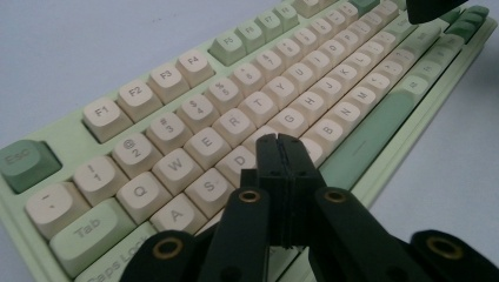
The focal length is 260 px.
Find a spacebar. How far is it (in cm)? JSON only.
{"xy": [344, 167], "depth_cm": 12.7}
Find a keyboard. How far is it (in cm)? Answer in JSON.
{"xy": [334, 75], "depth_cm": 16.3}
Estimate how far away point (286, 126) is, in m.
0.137
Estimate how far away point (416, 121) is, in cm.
15.4
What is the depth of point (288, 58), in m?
0.165
